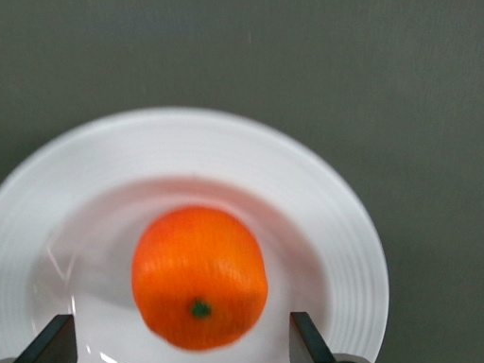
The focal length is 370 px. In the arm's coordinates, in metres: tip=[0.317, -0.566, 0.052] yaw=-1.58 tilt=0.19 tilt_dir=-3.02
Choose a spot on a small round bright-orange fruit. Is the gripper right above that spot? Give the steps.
Small round bright-orange fruit: pixel (199, 289)
Spot straight below the gripper: (184, 335)
Offset right in the picture: about 0.009 m
Offset up in the picture: about 0.024 m
Picture right, in the arm's axes = (cos(yaw), sin(yaw)) = (cos(-1.58), sin(-1.58)) = (-0.009, -1.000)
Picture up, in the arm's axes = (-sin(yaw), cos(yaw)) = (1.000, -0.009)
Move = offset right * picture right + offset up * picture up = 0.009 * (-0.009, -1.000) + 0.024 * (1.000, -0.009) = (0.024, -0.009) m
Target = tip + move = (0.317, -0.566) + (0.024, -0.009) = (0.341, -0.575) m
Distance to move = sqrt(0.024^2 + (-0.009)^2) = 0.026 m
Lined up (within 0.02 m)? 0.026 >= 0.02, so no
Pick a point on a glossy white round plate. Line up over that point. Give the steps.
Glossy white round plate: pixel (25, 214)
Spot straight below the gripper: (184, 335)
Offset right in the picture: about -0.074 m
Offset up in the picture: about 0.051 m
Picture right, in the arm's axes = (cos(yaw), sin(yaw)) = (cos(-1.58), sin(-1.58)) = (-0.009, -1.000)
Picture up, in the arm's axes = (-sin(yaw), cos(yaw)) = (1.000, -0.009)
Move = offset right * picture right + offset up * picture up = -0.074 * (-0.009, -1.000) + 0.051 * (1.000, -0.009) = (0.052, 0.074) m
Target = tip + move = (0.317, -0.566) + (0.052, 0.074) = (0.369, -0.492) m
Distance to move = sqrt(0.052^2 + 0.074^2) = 0.090 m
Lined up before the move (within 0.02 m)? 0.090 >= 0.02, so no
